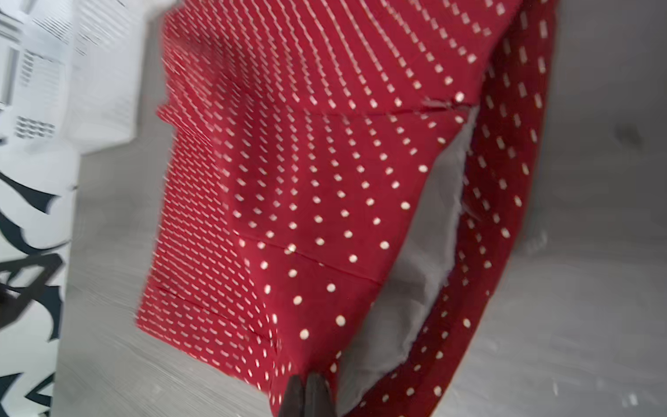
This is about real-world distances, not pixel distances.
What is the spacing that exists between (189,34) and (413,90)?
30.9cm

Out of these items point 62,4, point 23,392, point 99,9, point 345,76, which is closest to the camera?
point 345,76

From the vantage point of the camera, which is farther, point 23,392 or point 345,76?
point 23,392

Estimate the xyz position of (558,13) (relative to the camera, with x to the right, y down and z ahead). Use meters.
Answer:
(0.120, -0.098, 0.176)

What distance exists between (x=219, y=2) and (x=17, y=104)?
0.516 meters

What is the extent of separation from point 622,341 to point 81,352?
0.691 m

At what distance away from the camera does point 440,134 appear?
0.180 metres

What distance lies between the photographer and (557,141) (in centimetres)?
16.8

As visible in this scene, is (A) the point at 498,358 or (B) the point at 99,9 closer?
(A) the point at 498,358

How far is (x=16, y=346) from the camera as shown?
21.29 inches

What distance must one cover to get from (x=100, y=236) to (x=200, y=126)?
325 millimetres

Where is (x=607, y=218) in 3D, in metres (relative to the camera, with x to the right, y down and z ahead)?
(0.130, 0.005, 0.154)

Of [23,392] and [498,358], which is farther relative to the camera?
[23,392]

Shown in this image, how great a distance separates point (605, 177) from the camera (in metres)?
0.156

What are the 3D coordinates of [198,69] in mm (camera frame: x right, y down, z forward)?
(-149, -142, 317)

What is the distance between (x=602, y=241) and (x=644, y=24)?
98 mm

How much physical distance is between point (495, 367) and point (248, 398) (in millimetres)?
206

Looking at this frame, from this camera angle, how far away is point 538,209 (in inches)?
6.62

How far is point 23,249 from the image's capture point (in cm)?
55.5

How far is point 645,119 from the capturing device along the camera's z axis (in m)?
0.152

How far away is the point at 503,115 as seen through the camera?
0.175m

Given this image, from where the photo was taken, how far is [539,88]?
6.77 inches

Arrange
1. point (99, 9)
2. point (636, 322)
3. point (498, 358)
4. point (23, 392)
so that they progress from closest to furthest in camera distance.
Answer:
point (636, 322) < point (498, 358) < point (99, 9) < point (23, 392)
